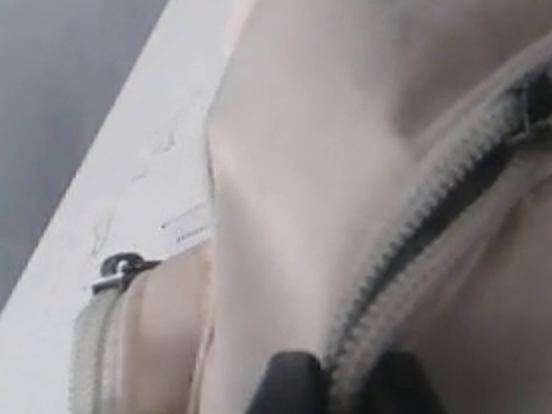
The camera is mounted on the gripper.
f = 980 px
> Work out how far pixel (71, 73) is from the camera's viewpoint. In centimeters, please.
roughly 53.7 centimeters
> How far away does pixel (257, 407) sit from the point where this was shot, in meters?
roughly 0.103 meters
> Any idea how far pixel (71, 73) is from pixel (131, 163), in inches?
roughly 5.3 inches
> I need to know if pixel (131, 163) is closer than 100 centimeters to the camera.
yes
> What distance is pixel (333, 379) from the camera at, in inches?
roughly 4.2 inches
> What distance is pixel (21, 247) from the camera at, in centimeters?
roughly 53.4 centimeters
